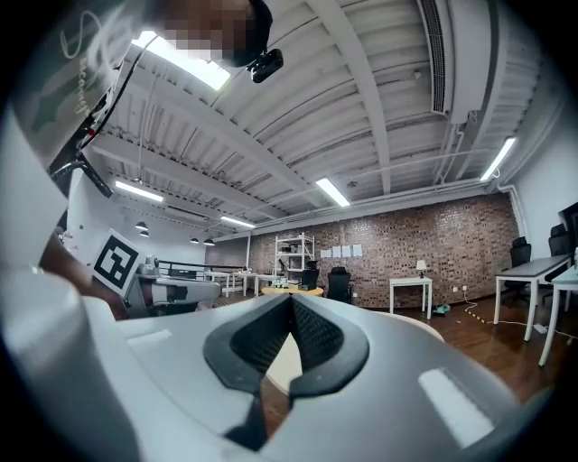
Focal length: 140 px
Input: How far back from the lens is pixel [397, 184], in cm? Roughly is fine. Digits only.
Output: 274
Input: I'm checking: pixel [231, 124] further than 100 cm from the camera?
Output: Yep.
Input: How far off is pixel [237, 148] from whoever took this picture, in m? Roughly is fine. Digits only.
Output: 1.66
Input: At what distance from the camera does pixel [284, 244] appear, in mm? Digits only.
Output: 4659
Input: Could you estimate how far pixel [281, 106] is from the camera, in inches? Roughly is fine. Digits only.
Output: 53
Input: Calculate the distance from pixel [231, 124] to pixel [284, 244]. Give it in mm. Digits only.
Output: 3782
